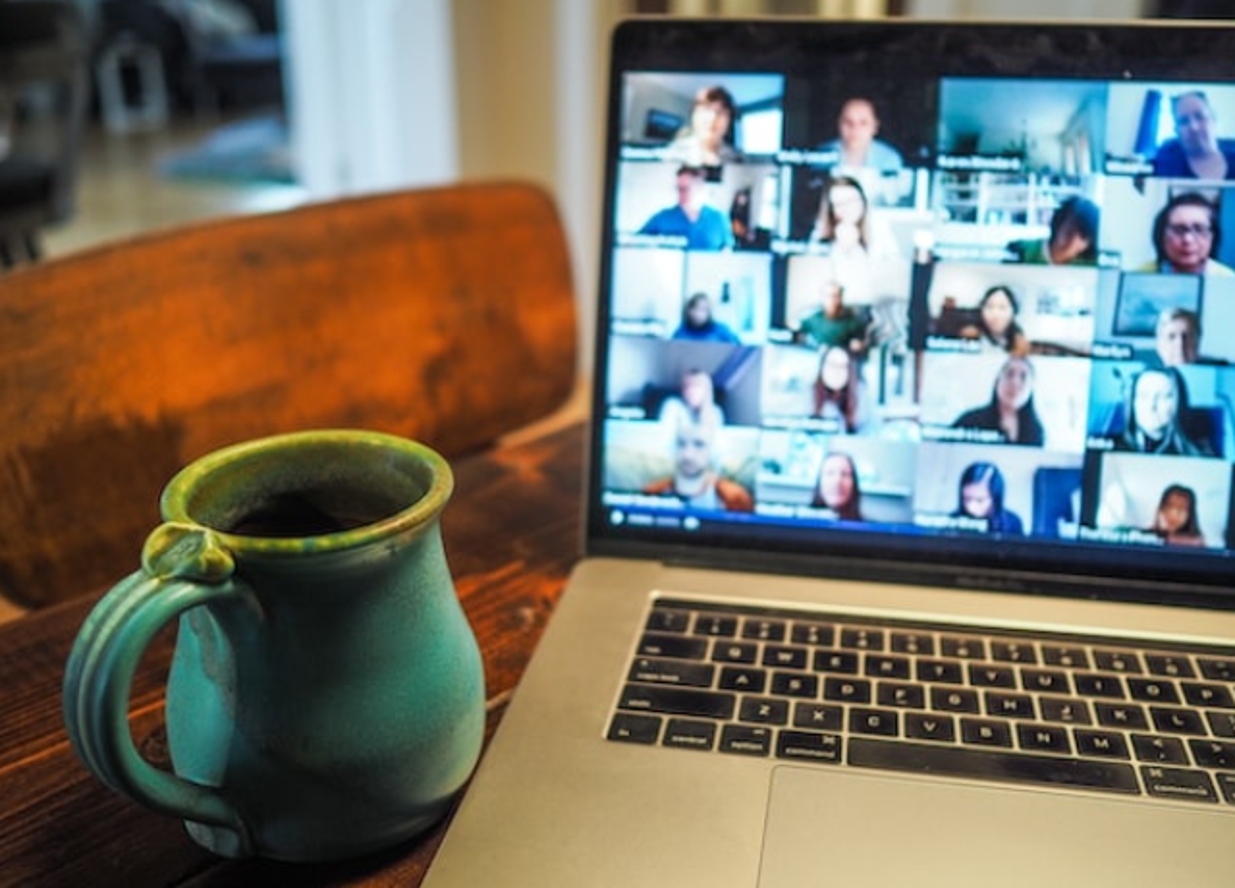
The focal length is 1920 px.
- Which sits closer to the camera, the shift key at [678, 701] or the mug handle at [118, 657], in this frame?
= mug handle
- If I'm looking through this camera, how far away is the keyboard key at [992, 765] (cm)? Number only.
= 60.2
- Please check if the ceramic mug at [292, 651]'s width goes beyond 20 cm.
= No
